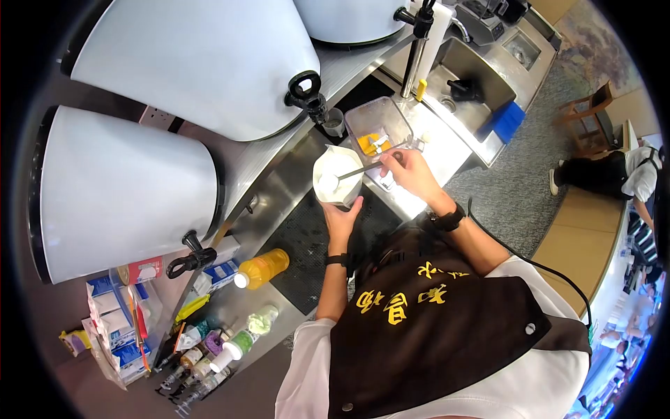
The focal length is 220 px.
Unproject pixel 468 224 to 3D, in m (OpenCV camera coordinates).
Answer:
(0.234, 0.013, 0.359)

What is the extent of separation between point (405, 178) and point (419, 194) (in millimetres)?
40

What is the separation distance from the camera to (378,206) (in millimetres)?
681

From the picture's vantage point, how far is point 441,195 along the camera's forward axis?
1.219ft

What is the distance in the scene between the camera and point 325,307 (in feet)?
1.516

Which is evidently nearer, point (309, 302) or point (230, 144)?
point (230, 144)

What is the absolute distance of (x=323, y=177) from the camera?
1.680 feet

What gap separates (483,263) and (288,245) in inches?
23.89

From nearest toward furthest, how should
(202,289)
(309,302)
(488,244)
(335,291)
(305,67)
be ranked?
(305,67)
(488,244)
(335,291)
(202,289)
(309,302)

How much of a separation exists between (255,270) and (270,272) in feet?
0.189

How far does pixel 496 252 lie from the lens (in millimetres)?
338

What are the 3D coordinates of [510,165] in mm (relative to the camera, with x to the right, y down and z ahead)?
(1305, -414, 1285)

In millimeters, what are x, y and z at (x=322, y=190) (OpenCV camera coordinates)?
(-54, -66, 511)

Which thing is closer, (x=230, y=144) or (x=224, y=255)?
(x=230, y=144)

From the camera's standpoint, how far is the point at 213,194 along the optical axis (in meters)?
0.312

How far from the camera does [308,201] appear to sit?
2.381 feet

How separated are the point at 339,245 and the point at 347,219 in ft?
0.241

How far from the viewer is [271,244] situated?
2.430ft

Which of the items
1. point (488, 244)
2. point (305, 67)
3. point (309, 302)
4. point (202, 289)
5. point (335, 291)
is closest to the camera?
point (305, 67)

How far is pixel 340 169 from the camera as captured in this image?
525 mm

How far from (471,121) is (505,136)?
340 millimetres

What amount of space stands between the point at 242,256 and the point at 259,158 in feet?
1.795
